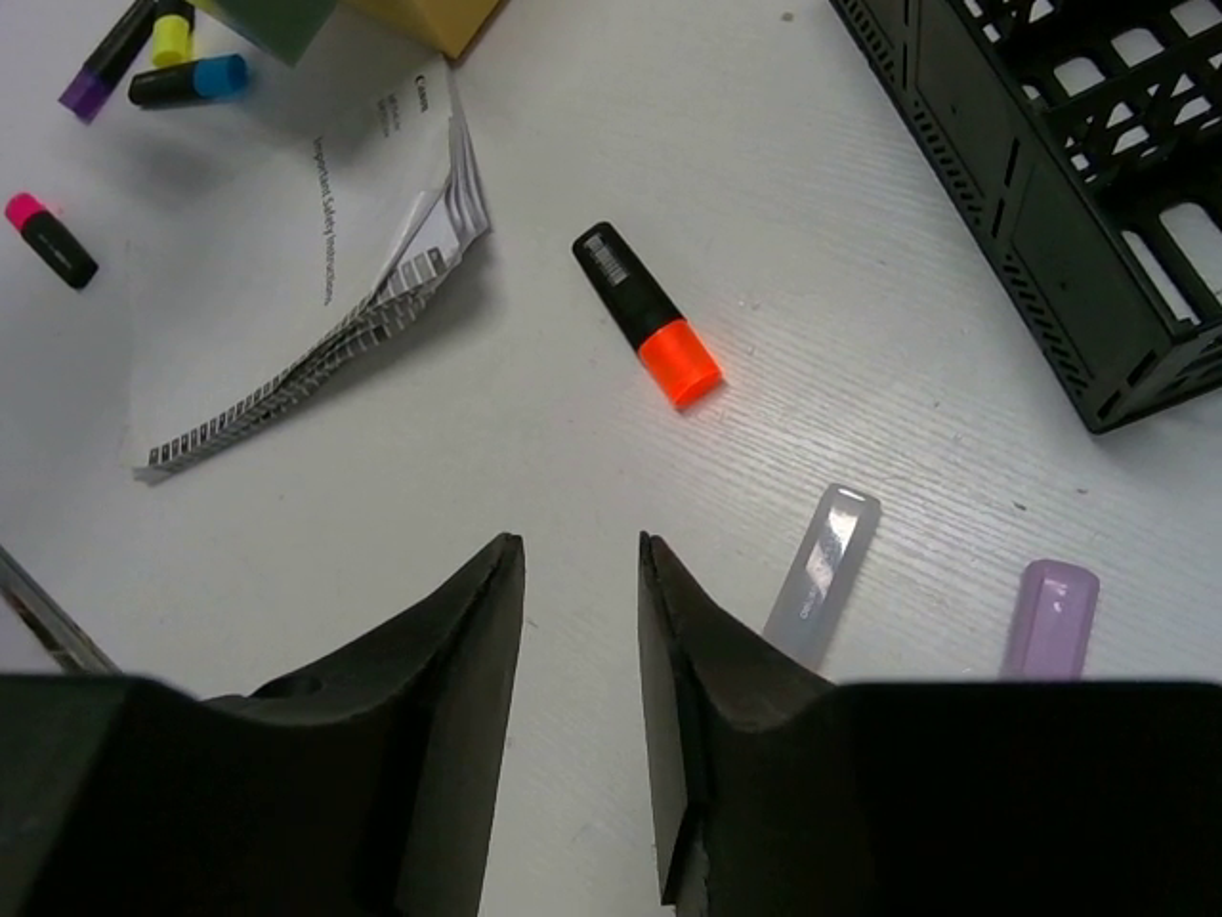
Query: In the camera view, which way is the blue highlighter at (218, 77) from the orange highlighter at (638, 304): left or right?
Result: left
Query: Going by the picture alone, is the blue highlighter at (218, 77) up or down from the orange highlighter at (638, 304)? One word.
Result: up
Query: Does the orange highlighter at (638, 304) measure wider than 1 centimeter?
Result: yes
